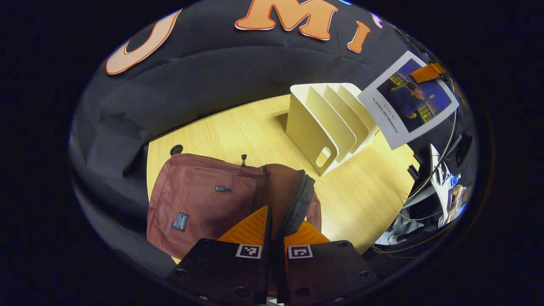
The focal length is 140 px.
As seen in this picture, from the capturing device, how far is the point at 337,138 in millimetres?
371

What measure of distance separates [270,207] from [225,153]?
324mm

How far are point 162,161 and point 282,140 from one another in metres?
0.445

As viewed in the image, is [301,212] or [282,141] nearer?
[301,212]

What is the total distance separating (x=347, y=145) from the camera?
0.344 metres

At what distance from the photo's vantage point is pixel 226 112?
0.527 metres

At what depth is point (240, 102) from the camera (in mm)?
518

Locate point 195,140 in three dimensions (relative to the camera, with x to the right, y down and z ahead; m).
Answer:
(-0.273, -0.064, 0.438)

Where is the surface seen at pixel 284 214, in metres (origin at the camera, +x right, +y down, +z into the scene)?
(0.012, 0.059, 0.109)

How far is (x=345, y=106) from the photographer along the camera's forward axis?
361 mm

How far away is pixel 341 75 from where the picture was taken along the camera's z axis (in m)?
0.567

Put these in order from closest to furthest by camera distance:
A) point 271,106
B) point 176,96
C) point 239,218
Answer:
point 239,218
point 176,96
point 271,106

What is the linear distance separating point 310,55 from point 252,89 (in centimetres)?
29.7

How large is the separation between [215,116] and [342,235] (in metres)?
0.660

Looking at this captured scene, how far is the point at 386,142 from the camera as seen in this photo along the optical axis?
1.673ft

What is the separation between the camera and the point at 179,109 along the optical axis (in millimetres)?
374

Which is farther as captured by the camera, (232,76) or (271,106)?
(271,106)

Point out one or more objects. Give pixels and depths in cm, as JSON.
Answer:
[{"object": "wooden table", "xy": [238, 131], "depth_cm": 46.9}]
